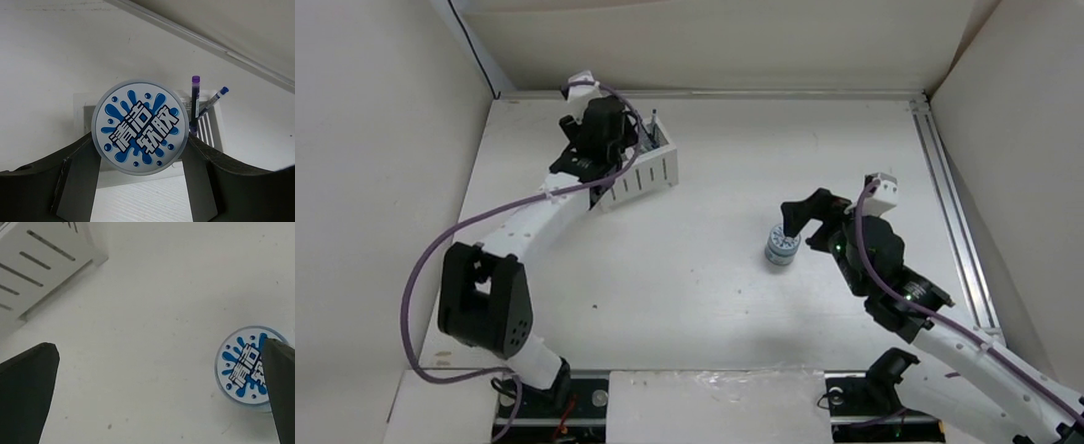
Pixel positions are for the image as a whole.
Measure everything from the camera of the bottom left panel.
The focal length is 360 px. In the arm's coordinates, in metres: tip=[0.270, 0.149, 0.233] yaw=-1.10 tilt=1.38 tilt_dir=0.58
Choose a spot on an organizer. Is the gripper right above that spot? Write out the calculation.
Organizer: at (15, 258)
Where the gripper would land: (291, 418)
Offset right in the picture ≈ -0.281 m
Offset up in the picture ≈ 0.205 m
Picture right, in the arm's axes = (cos(yaw), sin(yaw)) = (cos(-1.10), sin(-1.10)) = (0.454, -0.891)
Picture up, in the arm's axes = (-sin(yaw), cos(yaw)) = (0.891, 0.454)
Move = offset right × picture right + offset up × picture up = -0.281 × (0.454, -0.891) + 0.205 × (0.891, 0.454) = (0.055, 0.343) m
Goal = tip + move = (0.270, 0.149) + (0.055, 0.343) = (0.325, 0.492) m
Distance to move = √(0.055² + 0.343²) = 0.347 m
Lined up (within 0.02 m)? 0.347 ≥ 0.02, so no
